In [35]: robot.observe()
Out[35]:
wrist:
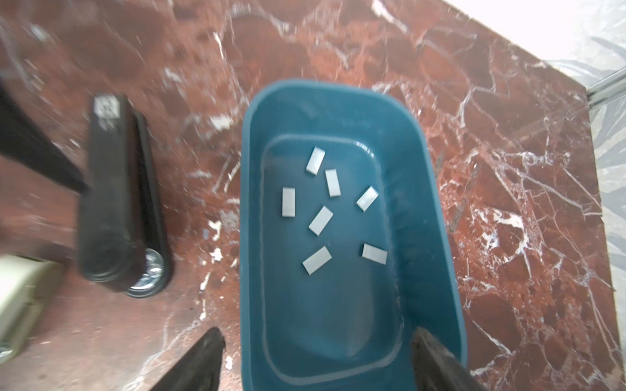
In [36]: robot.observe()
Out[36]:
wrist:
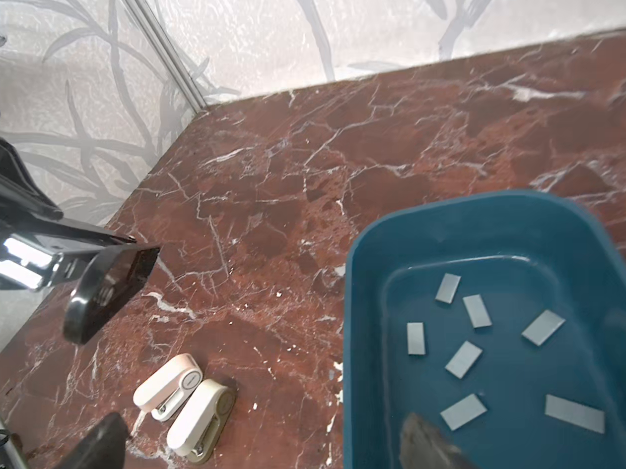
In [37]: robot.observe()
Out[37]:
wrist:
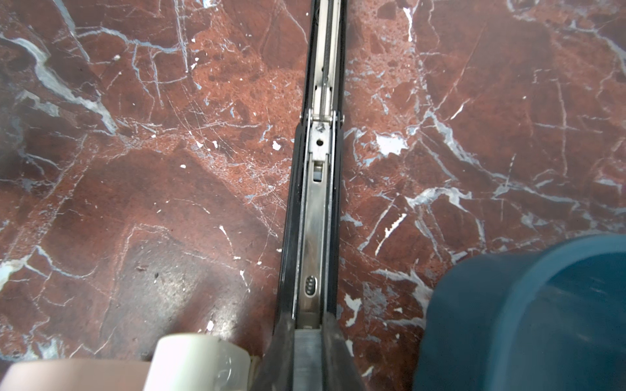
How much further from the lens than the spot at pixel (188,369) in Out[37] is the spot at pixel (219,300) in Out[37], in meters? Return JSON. {"result_m": 0.067}
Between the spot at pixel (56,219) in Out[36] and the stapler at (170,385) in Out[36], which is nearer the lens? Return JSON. {"result": "spot at pixel (56,219) in Out[36]"}
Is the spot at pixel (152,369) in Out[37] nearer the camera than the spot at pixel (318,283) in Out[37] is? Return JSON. {"result": true}
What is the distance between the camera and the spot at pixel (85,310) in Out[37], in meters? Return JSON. {"result_m": 0.138}
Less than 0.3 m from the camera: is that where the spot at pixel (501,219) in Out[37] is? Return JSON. {"result": true}
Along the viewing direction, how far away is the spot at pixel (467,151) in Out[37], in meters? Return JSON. {"result_m": 0.149}
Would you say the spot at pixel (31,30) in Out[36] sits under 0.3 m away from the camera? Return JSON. {"result": false}
